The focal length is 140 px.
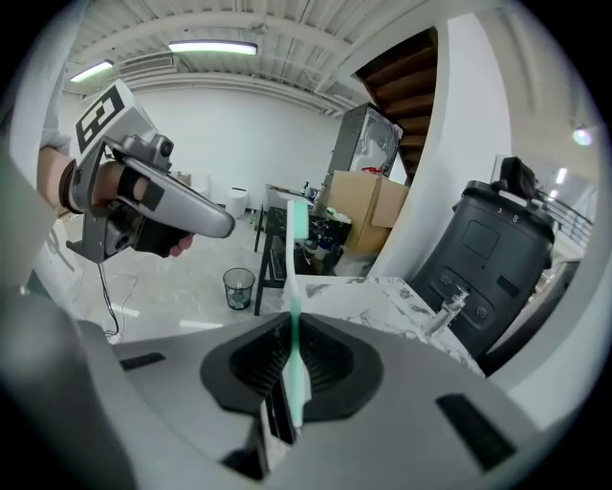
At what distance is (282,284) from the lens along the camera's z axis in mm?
933

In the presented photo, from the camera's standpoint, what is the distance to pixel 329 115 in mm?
2349

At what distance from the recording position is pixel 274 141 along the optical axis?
242.7cm

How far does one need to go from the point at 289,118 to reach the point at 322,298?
3206 mm

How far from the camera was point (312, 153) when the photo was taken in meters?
2.689

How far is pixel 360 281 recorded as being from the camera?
0.395 metres

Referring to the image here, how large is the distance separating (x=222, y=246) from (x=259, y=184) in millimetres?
1647

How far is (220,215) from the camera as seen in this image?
11.2cm

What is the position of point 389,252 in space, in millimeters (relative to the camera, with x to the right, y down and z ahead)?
(536, 48, 770)

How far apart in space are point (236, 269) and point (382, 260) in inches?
40.28

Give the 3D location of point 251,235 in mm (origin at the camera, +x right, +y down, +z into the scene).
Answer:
(-735, -125, 2153)

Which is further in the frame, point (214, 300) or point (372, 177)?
point (214, 300)

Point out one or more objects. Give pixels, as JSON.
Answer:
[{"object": "green-and-white toothbrush", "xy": [295, 286]}]

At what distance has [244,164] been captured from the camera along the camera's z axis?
2502 millimetres

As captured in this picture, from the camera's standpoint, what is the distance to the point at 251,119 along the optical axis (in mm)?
2132

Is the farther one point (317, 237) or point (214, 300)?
point (214, 300)

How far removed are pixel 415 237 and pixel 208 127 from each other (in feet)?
11.311

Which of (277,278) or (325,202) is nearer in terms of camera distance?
(277,278)
